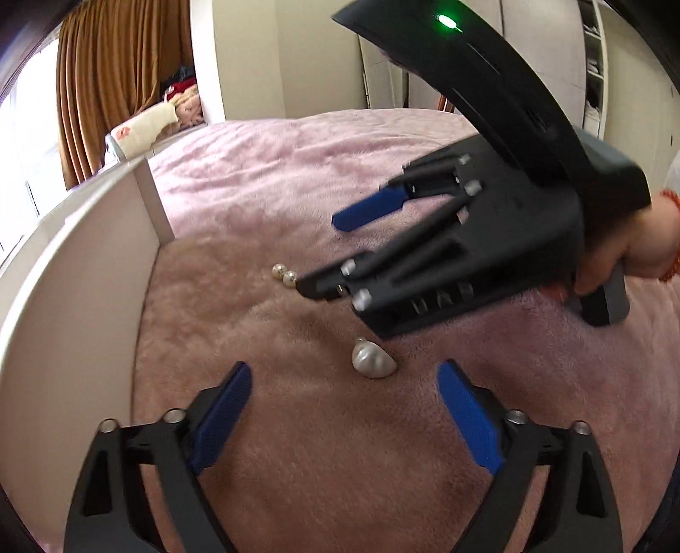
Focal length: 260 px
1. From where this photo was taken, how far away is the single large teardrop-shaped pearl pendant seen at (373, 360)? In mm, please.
129 millimeters.
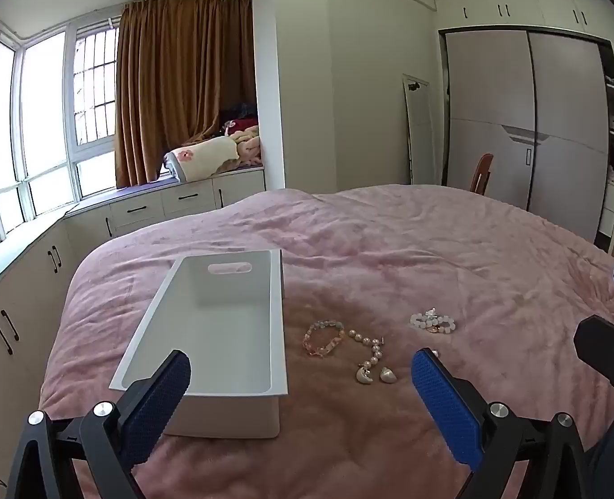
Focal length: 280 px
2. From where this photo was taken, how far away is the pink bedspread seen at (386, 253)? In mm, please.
568 millimeters.
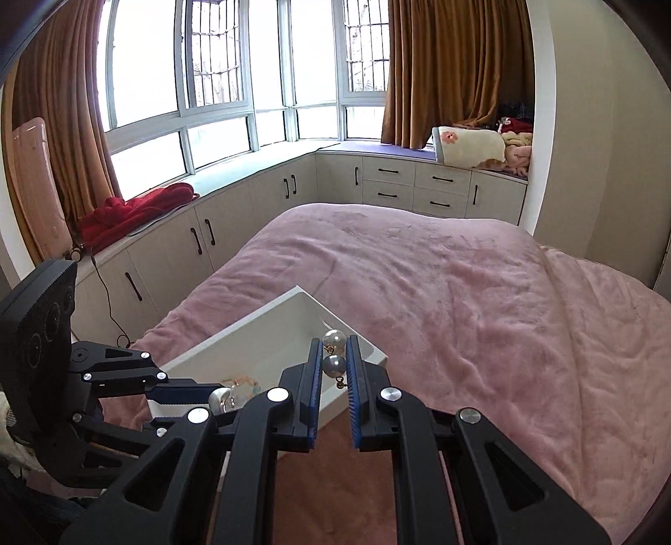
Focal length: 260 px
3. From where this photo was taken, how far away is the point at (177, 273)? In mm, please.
936 millimeters.
